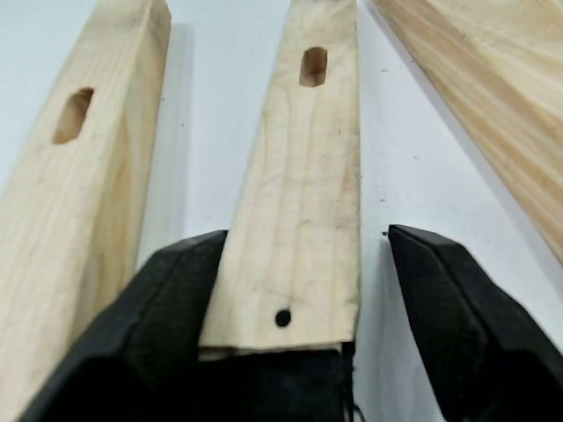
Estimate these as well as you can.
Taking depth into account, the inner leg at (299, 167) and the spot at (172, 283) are 5.3 cm apart.
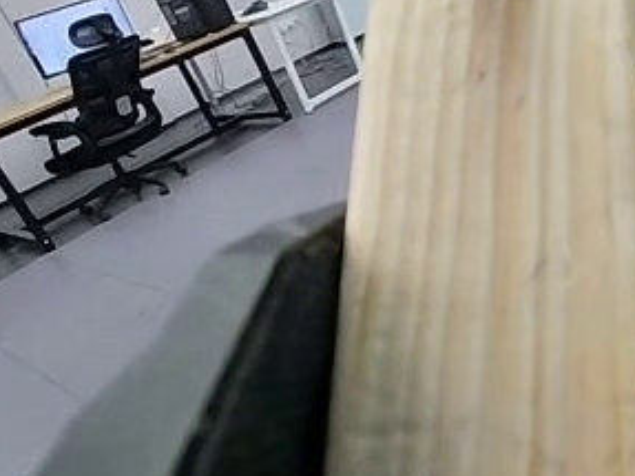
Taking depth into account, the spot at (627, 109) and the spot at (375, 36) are 3.8 cm apart.
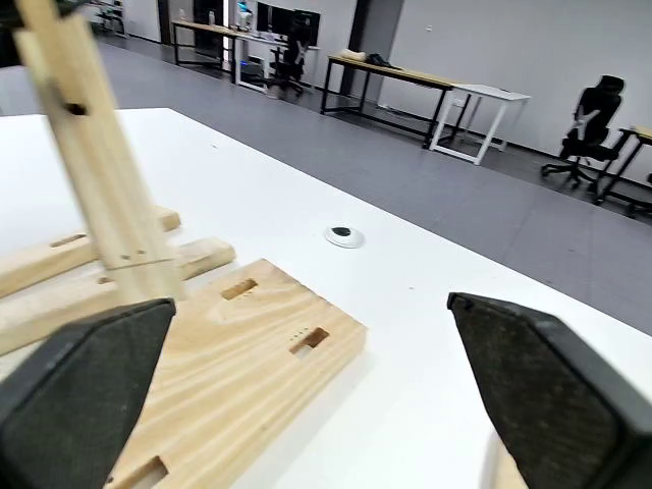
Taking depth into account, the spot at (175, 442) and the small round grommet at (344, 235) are 31.7 cm apart.
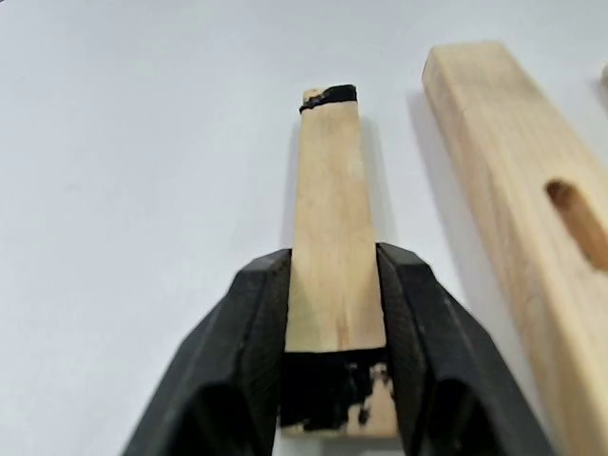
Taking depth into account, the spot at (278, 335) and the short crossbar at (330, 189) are 5.7 cm apart.
